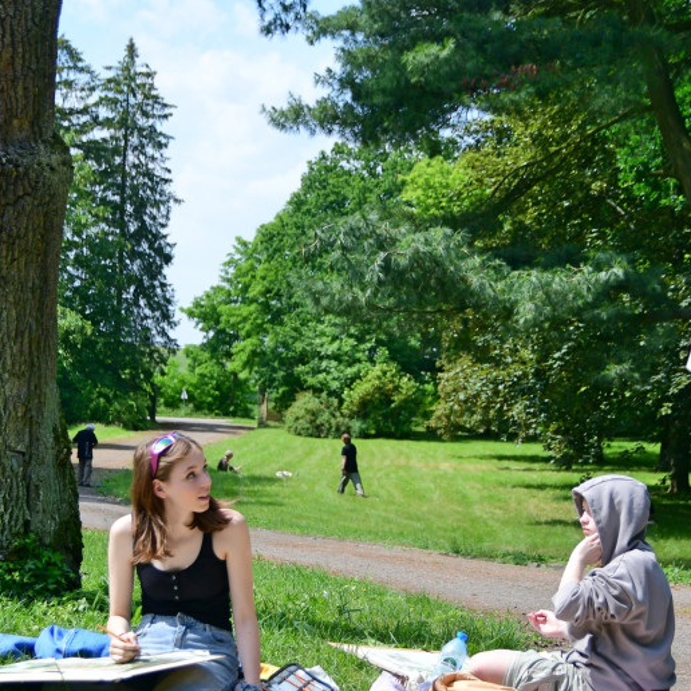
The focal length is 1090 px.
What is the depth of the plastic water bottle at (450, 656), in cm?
680.1
